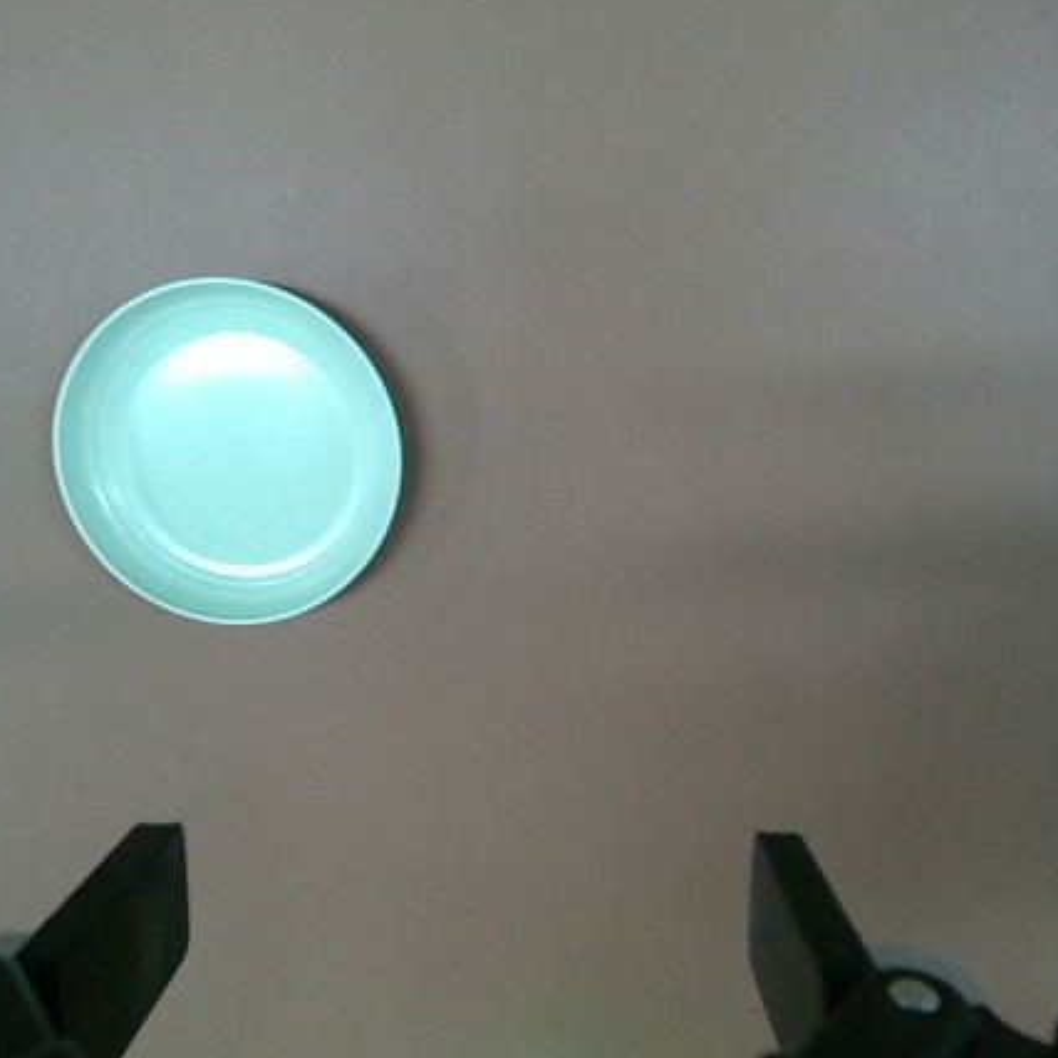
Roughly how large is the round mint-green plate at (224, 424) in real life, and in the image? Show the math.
Actual size ≈ 19.9 cm
Opposite edges: (226, 278), (226, 623)
Apparent size = 623 - 278 = 345 px
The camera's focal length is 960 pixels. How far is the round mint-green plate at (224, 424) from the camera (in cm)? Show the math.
Depth = focal length · actual size / apparent size = 960 · 19.9 / 345 = 55.4 cm
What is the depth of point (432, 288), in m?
0.549
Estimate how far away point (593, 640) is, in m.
0.594
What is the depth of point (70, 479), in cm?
55.0
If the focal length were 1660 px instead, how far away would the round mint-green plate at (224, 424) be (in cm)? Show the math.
Depth = focal length · actual size / apparent size = 1660 · 19.9 / 345 = 95.8 cm
